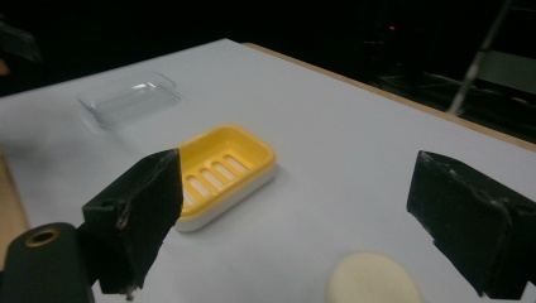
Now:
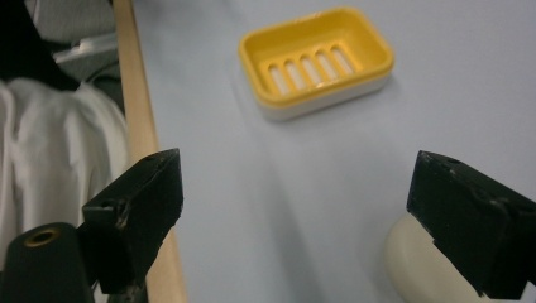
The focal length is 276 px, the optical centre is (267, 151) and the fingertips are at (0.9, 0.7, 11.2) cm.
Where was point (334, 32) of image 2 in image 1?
[221, 144]
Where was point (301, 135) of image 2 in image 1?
[219, 237]
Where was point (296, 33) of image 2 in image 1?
[190, 152]
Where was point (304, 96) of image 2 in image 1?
[211, 200]
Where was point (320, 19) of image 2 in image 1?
[207, 137]
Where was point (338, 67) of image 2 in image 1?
[233, 169]
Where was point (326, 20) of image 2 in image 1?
[213, 137]
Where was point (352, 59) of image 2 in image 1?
[243, 161]
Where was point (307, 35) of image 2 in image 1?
[200, 152]
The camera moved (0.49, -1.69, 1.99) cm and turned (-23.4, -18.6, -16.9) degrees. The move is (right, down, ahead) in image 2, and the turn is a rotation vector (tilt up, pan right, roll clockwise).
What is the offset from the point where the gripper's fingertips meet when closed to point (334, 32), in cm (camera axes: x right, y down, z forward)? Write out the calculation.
Match in image 1: (221, 144)
Lens distortion: small
With the camera's turn undone = (221, 144) rotated by (23.4, 18.6, 16.9) degrees = (334, 23)
Shift in y = 23 - 32 = -9 px, too small to triangulate
Estimated depth ≈ 28.6 cm
Right of the camera = (x - centre x) · depth / focal length = (334 - 267) · 28.6 / 276 = 6.9 cm
Down from the camera = (y - centre y) · depth / focal length = (32 - 151) · 28.6 / 276 = -12.3 cm
Offset = (right, down, depth) - fingertips = (6.9, -12.3, 28.6) - (0.9, 0.7, 11.2) = (6.0, -13.0, 17.4) cm
Is that point where the fingertips would close? no
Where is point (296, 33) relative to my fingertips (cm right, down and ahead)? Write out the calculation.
Match in image 1: (190, 152)
Lens distortion: small
With the camera's turn undone = (190, 152) rotated by (23.4, 18.6, 16.9) degrees = (299, 24)
Shift in y = 24 - 33 = -9 px, too small to triangulate
Estimated depth ≈ 27.8 cm
Right of the camera = (x - centre x) · depth / focal length = (296 - 267) · 27.8 / 276 = 2.9 cm
Down from the camera = (y - centre y) · depth / focal length = (33 - 151) · 27.8 / 276 = -11.9 cm
Offset = (right, down, depth) - fingertips = (2.9, -11.9, 27.8) - (0.9, 0.7, 11.2) = (2.0, -12.6, 16.6) cm
Is that point where the fingertips would close? no
